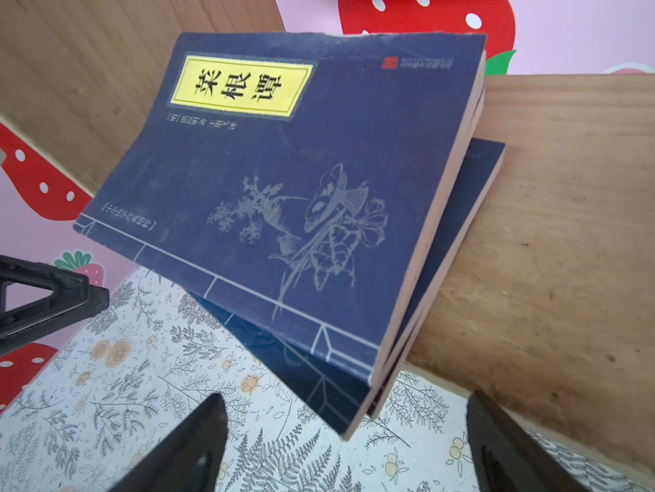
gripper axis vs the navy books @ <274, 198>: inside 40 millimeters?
No
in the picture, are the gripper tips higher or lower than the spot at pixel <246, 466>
Higher
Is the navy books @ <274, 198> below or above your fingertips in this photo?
Above
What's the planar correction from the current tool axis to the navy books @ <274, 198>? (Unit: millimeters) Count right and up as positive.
(-30, 53)
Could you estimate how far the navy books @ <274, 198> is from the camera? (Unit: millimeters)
116
